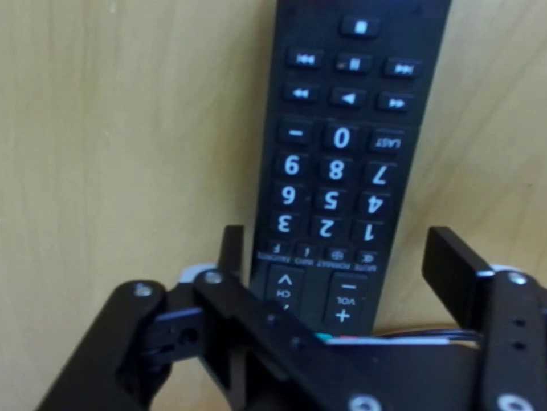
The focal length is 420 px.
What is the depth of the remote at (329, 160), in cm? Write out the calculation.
True size ≈ 4.9 cm
Edge pixels: (262, 154), (410, 169)
Size in the image = √((410 - 262)² + (169 - 154)²) = 149 px
Distance from the camera = focal length × true size / size in the image = 420 × 4.9 / 149 = 13.8 cm
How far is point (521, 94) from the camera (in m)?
0.15
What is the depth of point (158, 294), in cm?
11.1
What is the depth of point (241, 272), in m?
0.13
